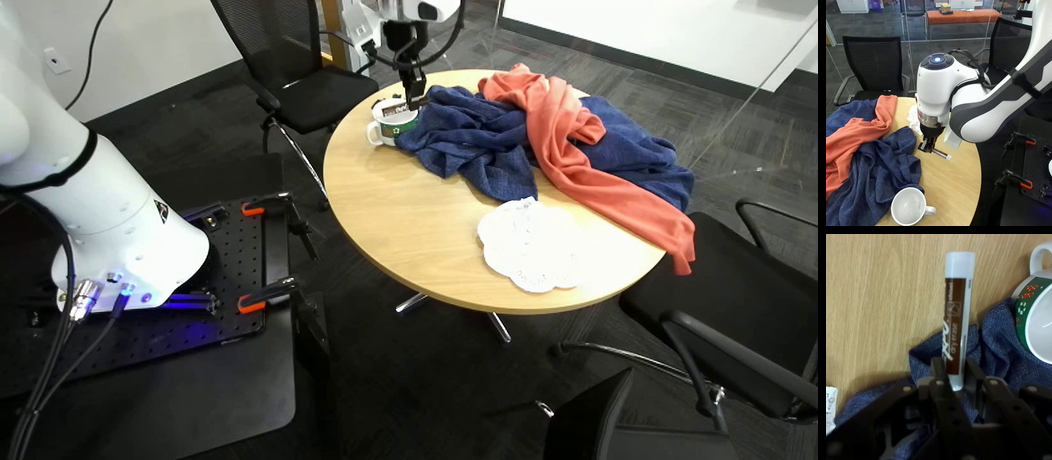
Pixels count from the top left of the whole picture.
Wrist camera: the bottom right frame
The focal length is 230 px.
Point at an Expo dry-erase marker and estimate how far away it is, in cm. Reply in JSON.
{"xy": [957, 306], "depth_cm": 13.8}
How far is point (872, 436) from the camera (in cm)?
9.0
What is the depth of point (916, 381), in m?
0.36
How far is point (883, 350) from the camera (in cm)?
37.7
